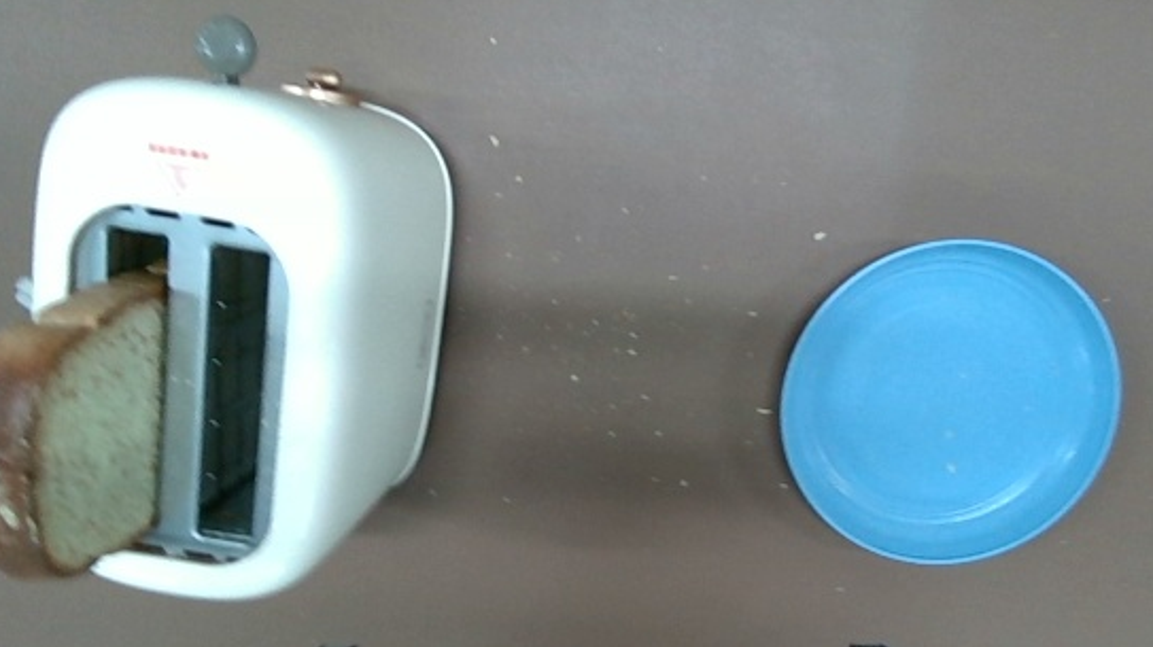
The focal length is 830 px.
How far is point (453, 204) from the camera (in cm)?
47.9
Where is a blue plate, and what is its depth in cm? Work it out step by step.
Position in the image: (952, 395)
Edge pixels: (829, 522), (1071, 280)
Span in pixels = √((1071 - 829)² + (522 - 280)²) = 342 px
Actual span ≈ 19.8 cm
Distance from the camera = focal length · actual span / span in pixels = 830 · 19.8 / 342 = 48.1 cm
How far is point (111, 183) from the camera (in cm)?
31.9
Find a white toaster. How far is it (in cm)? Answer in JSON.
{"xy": [342, 323], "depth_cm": 34.0}
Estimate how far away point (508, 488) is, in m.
0.518
